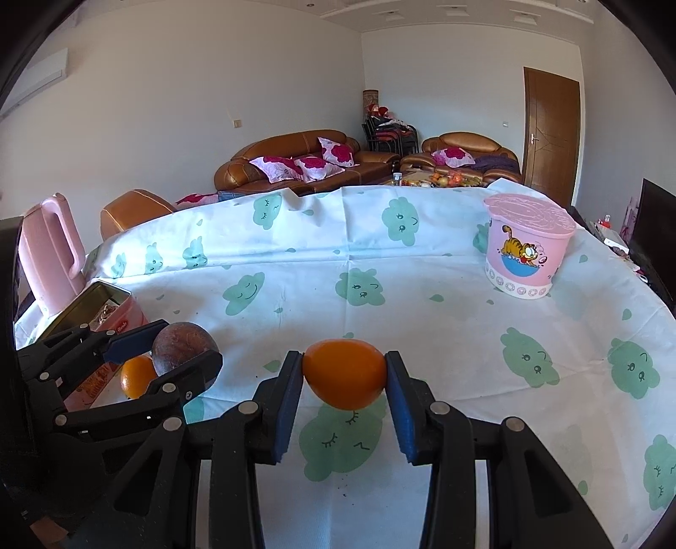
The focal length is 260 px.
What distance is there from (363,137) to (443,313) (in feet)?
13.79

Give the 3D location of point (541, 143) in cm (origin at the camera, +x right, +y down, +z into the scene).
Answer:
(283.5, -208.7, 239.7)

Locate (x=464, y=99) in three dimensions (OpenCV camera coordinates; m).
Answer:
(1.792, -2.774, 2.683)

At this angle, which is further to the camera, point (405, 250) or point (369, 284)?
point (405, 250)

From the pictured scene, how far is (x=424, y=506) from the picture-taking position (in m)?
0.10

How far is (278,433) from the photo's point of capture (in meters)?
0.07

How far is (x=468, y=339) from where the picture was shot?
0.19m

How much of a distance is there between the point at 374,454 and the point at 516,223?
8.22 inches

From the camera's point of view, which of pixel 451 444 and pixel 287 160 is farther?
pixel 287 160

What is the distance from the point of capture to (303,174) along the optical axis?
7.107 feet

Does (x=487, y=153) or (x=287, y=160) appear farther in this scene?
(x=487, y=153)

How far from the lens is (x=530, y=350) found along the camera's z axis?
0.17 m

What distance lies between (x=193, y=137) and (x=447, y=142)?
10.011ft

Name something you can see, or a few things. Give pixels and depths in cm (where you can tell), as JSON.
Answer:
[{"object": "pink lidded bucket", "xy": [526, 254], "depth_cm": 19.0}, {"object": "pink kettle", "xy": [53, 262]}, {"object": "cloud-printed tablecloth", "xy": [423, 296], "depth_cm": 23.6}, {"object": "small orange", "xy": [344, 375], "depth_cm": 10.3}]

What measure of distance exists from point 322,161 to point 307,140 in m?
0.54

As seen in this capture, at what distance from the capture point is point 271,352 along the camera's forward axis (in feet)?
0.64

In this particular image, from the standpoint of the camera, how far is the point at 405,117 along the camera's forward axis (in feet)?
10.86

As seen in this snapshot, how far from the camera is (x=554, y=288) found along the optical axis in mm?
216
